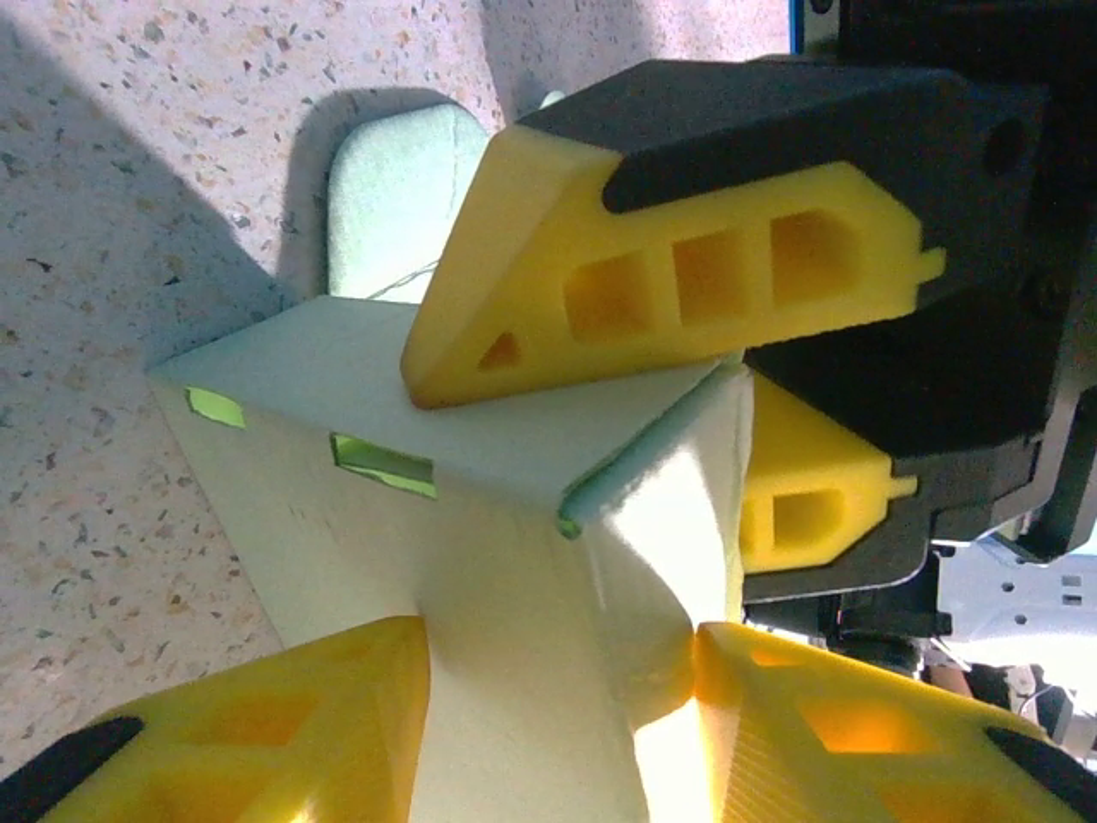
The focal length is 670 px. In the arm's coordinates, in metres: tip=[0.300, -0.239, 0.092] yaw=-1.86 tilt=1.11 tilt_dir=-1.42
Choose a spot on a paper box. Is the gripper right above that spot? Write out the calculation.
Paper box: pixel (557, 527)
Going straight down, the gripper lands at: (318, 593)
Error right in the picture ~ -0.022 m (as if seen from straight overhead; perspective puts the point's pixel right of the landing spot)
Error up in the picture ~ 0.025 m
Picture right, in the arm's axes = (cos(yaw), sin(yaw)) = (cos(-1.86), sin(-1.86)) = (-0.285, -0.958)
Picture up, in the arm's axes = (-sin(yaw), cos(yaw)) = (0.958, -0.285)
Move = error right * picture right + error up * picture up = -0.022 * (-0.285, -0.958) + 0.025 * (0.958, -0.285) = (0.030, 0.014) m
Goal = tip + move = (0.300, -0.239) + (0.030, 0.014) = (0.330, -0.225) m
Distance to move = sqrt(0.030**2 + 0.014**2) = 0.033 m
Lined up (within 0.02 m)? 0.033 >= 0.02, so no
